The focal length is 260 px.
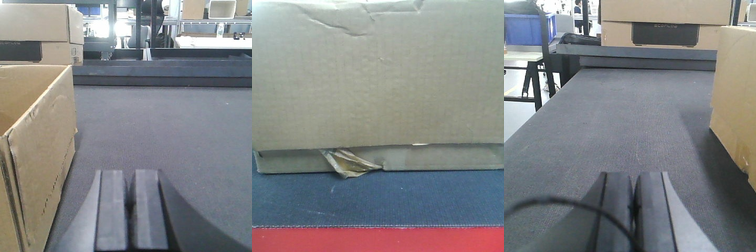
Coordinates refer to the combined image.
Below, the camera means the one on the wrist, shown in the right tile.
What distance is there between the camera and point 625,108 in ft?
2.039

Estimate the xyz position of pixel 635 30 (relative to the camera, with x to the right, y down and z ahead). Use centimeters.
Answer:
(2.1, -35.9, 96.0)

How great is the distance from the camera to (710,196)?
1.109ft

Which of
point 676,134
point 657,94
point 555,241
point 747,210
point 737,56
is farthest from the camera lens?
point 657,94

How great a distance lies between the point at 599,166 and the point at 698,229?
327mm

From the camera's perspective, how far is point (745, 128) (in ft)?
1.195

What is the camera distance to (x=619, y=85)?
79.6cm

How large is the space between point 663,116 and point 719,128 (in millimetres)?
140

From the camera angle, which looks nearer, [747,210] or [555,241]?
[555,241]

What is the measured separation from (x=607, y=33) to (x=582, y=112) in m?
0.478

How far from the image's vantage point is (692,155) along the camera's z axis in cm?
43.0

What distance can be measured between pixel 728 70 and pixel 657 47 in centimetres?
61.9

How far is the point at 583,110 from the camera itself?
603mm

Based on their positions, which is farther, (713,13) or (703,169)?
(713,13)

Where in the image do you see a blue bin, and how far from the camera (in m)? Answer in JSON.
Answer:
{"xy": [516, 28], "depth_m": 1.379}

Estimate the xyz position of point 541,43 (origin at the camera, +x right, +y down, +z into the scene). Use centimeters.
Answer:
(-49.1, -45.7, 142.9)

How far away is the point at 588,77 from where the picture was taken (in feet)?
2.920

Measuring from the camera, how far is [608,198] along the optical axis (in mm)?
89
